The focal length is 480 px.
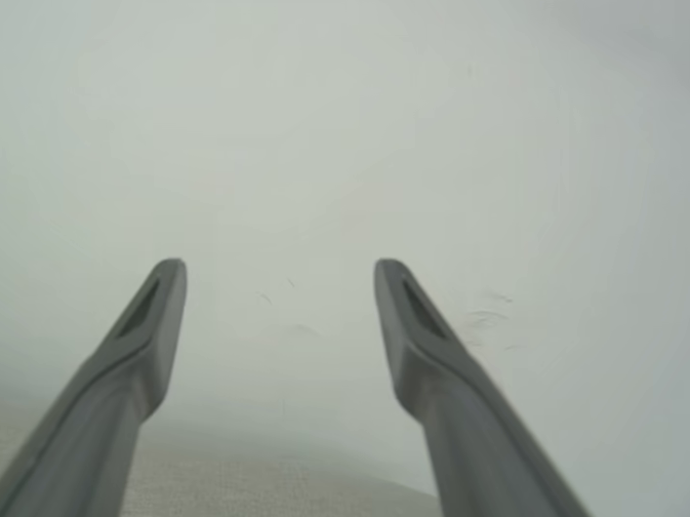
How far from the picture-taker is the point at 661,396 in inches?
25.39

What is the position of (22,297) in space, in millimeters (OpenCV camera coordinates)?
(-367, 45, 498)

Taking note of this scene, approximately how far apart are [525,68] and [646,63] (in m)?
0.13

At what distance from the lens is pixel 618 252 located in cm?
58.0

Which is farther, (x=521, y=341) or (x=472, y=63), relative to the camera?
(x=521, y=341)

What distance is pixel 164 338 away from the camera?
0.08 meters

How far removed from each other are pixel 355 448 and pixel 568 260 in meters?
0.34

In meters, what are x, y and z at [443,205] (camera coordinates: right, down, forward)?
(0.105, -0.058, 0.536)

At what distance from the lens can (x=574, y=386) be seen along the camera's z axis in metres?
0.62

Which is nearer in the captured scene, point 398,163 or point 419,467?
point 398,163

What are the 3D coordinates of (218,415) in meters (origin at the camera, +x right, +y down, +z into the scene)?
(-0.156, 0.193, 0.575)

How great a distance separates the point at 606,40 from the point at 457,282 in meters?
0.29

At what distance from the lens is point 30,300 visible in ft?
1.64

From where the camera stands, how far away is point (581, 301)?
593 mm

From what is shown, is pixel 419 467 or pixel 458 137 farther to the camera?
pixel 419 467

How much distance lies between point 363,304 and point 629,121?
1.117 ft

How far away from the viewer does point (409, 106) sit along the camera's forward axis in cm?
50.1

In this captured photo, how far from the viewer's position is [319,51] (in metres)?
0.47

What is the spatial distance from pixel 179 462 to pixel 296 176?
300 mm

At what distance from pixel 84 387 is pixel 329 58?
46.5cm

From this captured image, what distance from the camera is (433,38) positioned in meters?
0.48
